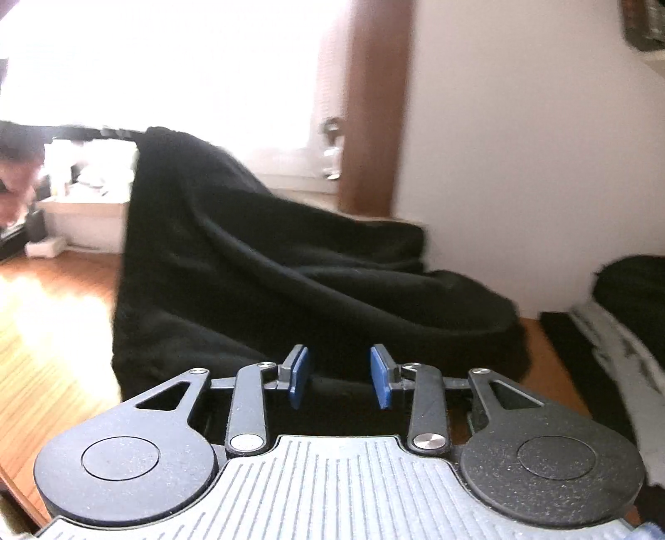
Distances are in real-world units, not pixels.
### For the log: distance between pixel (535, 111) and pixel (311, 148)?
33.4cm

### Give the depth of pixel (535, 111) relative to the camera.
30.4cm

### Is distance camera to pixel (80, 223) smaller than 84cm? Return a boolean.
True

